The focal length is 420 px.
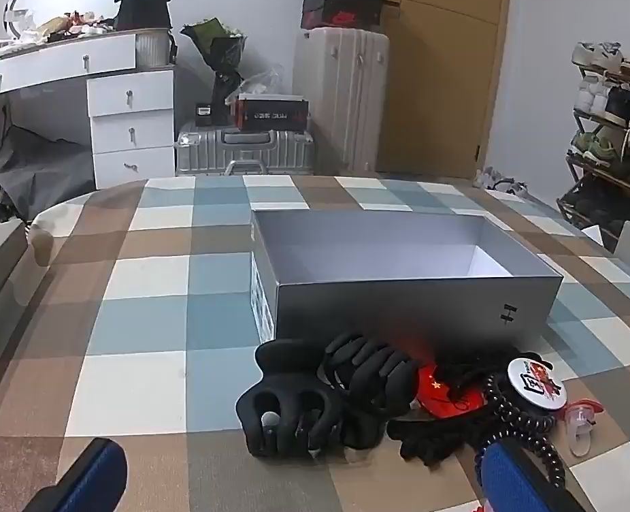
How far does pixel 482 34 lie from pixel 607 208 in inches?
49.96

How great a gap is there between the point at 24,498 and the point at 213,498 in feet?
0.292

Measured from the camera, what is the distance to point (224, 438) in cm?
18.0

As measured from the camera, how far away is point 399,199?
53.1 centimetres

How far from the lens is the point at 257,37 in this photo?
178.1 cm

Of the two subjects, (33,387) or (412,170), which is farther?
(412,170)

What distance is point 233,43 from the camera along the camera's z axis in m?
1.607

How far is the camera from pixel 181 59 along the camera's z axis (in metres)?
1.736

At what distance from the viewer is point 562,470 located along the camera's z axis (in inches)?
6.44

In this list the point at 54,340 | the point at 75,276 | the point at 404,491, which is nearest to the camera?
the point at 404,491

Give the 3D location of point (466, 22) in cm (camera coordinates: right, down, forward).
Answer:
(84.0, -134.6, 199.4)

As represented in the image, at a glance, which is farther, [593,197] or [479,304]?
[593,197]

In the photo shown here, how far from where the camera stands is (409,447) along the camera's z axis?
0.173 metres

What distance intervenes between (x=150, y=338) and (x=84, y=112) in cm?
196.4

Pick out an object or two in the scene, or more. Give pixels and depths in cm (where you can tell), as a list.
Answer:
- round white pin badge [538, 385]: 20.7 cm
- open grey cardboard box [405, 289]: 20.3 cm
- black spiral hair tie [521, 425]

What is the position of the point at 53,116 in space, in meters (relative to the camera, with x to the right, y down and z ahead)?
(-1.259, -0.741, 1.695)

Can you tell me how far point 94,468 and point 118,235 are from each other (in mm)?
327

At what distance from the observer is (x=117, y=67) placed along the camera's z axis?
131.9 centimetres
